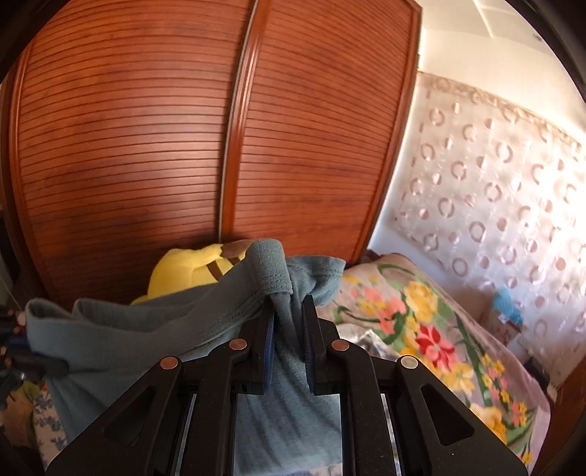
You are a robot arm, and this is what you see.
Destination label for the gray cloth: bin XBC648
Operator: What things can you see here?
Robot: A gray cloth held by dark gripper fingers, a yellow item, floral fabric, a reddish-brown slatted wooden panel and patterned wallpaper.
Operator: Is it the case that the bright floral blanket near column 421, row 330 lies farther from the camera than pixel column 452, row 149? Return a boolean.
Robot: False
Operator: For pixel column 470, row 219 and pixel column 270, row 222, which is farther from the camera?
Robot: Probably pixel column 470, row 219.
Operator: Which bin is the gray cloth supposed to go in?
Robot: Bin XBC648
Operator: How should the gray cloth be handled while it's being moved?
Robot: Keep a gentle but secure grip and lift it clear so it doesn't snag or drag on the things around it.
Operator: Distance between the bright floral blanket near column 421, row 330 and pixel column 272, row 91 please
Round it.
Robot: Straight line: 100 centimeters.
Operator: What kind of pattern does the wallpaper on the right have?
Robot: Small repeated floral motifs
